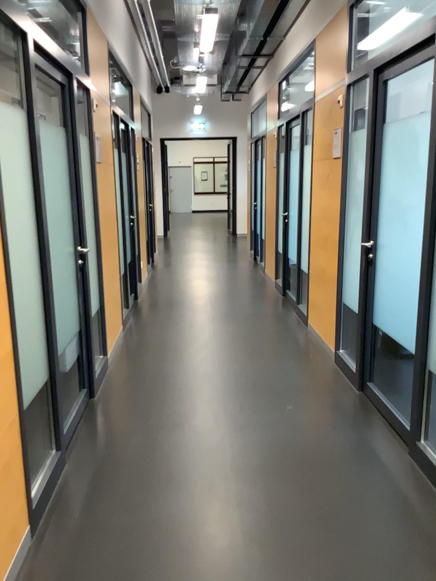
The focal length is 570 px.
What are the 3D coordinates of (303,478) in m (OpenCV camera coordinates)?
(0.42, 0.92, 2.77)

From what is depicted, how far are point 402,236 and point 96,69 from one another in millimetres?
2535

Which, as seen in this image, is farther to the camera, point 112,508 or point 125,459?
point 125,459

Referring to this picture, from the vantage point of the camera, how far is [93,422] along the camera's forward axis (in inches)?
136

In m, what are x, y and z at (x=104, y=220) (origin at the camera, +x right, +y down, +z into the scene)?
(-0.86, -0.53, 4.29)

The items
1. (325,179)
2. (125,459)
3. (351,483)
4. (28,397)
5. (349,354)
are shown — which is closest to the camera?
(28,397)

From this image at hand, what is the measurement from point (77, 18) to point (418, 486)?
3530 millimetres

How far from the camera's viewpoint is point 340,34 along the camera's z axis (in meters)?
4.10

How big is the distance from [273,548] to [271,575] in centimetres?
16

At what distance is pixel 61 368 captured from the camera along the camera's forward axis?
2.96 m

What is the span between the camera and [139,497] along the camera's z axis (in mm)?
2604

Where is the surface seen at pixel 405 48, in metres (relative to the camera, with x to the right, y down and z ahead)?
(0.95, -1.23, 2.97)

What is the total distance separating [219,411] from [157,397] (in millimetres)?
484

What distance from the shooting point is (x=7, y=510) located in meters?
2.03

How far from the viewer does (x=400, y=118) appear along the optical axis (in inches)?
123

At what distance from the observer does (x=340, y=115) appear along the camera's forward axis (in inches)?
167

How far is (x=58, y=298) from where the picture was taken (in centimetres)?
306

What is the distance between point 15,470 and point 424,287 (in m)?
1.93

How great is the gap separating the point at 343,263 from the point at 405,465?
5.86 feet

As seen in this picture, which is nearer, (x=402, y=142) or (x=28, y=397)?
(x=28, y=397)

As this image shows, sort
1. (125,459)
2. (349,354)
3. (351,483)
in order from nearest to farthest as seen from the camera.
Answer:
1. (351,483)
2. (125,459)
3. (349,354)

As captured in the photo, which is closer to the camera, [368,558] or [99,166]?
[368,558]

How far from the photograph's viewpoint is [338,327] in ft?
14.5
